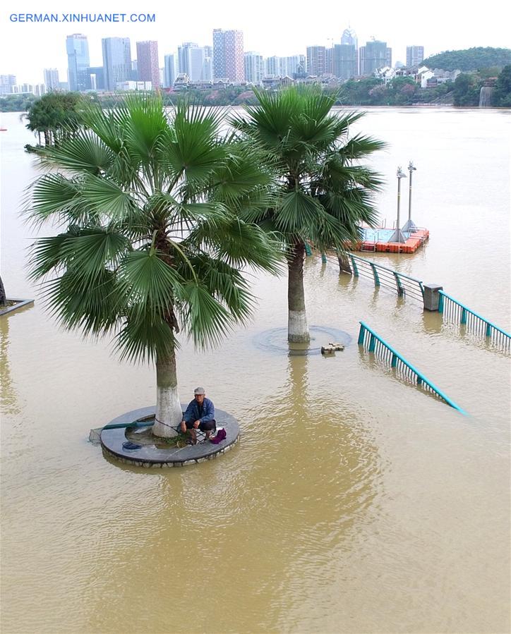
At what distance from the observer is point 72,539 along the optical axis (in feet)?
28.6

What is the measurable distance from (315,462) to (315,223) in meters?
5.02

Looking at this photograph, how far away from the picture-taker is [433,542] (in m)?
8.43

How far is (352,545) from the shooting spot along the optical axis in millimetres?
8461

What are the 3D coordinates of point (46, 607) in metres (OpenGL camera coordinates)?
(-2.07, -2.89, -7.53)

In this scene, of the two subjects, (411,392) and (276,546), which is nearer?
(276,546)

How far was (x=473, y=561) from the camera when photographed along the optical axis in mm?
8047

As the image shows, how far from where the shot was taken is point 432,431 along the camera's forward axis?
11.3 meters

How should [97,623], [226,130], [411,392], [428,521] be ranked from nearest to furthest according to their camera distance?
[97,623] → [428,521] → [226,130] → [411,392]

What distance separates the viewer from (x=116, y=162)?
976 cm

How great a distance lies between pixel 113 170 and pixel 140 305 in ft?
6.06

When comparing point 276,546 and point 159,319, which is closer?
point 276,546

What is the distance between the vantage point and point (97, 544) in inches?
337

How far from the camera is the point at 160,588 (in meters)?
7.73

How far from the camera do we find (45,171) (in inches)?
2135

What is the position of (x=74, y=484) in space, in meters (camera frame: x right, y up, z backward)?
(-2.41, -2.24, -10.09)

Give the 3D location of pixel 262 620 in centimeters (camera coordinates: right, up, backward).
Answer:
(7, -292, -728)

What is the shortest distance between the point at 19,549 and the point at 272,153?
7.55 meters

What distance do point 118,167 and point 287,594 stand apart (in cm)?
557

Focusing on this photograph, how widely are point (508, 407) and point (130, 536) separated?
6647 mm

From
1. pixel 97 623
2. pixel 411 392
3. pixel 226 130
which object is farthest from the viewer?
pixel 411 392

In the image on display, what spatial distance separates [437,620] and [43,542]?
174 inches

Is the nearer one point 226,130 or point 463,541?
point 463,541
